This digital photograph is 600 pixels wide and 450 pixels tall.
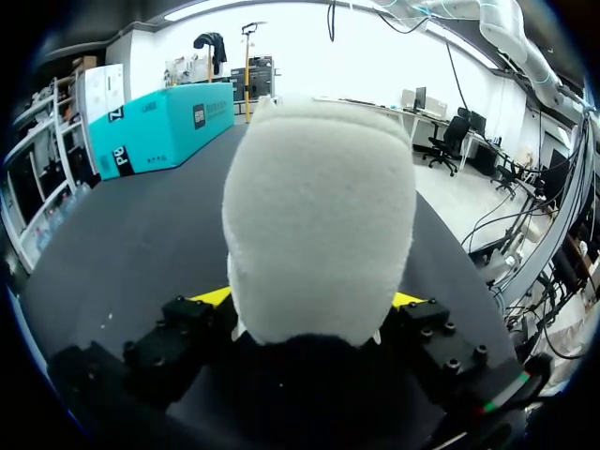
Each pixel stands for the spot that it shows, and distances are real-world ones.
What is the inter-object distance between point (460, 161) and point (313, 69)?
10.267ft

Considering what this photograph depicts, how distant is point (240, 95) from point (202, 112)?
238.1 cm

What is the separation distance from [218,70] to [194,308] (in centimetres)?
282.8

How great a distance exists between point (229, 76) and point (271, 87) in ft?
2.065

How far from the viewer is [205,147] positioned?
0.402 meters

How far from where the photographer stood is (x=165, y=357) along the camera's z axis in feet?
0.127

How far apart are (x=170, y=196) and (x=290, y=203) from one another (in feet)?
0.859

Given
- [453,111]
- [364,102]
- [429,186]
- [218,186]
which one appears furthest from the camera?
[453,111]

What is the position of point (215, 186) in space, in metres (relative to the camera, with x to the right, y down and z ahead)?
(-0.124, -0.048, 0.252)

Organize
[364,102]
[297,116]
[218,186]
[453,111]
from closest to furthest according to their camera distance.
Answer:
[297,116], [218,186], [364,102], [453,111]

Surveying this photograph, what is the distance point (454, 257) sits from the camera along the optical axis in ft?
0.530

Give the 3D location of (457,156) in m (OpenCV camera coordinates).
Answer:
(2.275, -0.958, 2.183)

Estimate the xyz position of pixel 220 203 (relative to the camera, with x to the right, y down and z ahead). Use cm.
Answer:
(-9.9, -1.9, 21.8)

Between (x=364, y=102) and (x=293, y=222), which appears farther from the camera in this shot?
(x=364, y=102)

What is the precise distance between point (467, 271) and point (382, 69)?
337.4 cm

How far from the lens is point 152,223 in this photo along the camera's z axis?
18.3 cm

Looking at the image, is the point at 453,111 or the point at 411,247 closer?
the point at 411,247

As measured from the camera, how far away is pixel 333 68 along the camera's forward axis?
2284mm

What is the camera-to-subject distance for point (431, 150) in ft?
9.612

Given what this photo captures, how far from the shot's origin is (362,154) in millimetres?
46

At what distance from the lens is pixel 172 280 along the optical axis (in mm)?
130

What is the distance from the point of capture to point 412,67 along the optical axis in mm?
2153

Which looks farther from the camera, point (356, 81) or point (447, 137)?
point (356, 81)
